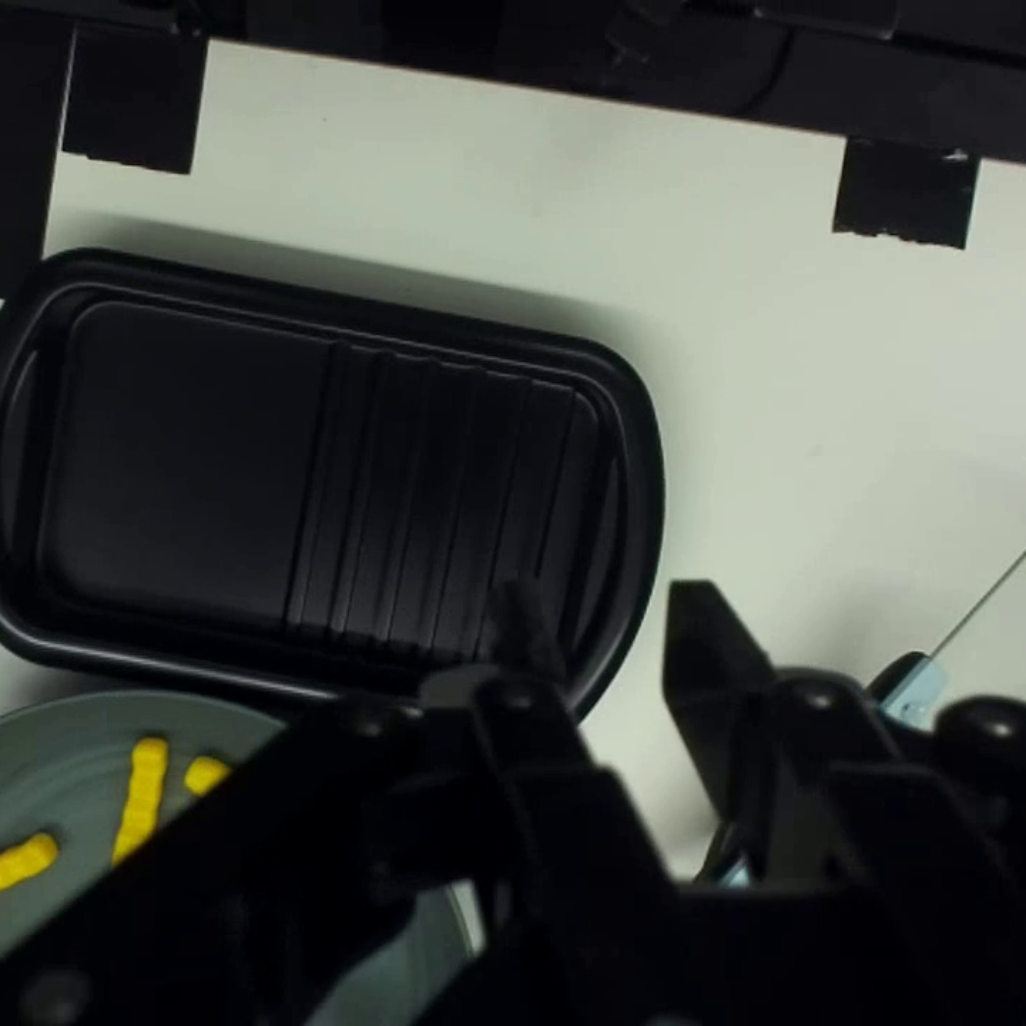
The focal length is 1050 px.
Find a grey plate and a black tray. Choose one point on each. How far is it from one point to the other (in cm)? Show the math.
Grey plate: pixel (29, 778), depth ≈ 41.8 cm
Black tray: pixel (275, 460), depth ≈ 41.0 cm
Gap across the image ≈ 16.1 cm
Depth gap = 41.8 − 41.0 = 0.8 cm
Distance = √(gap across the image² + depth gap²) = √(16.1² + 0.8²) = 16.1 cm
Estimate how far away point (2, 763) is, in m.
0.411
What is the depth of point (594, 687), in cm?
39.2
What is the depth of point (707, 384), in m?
0.402
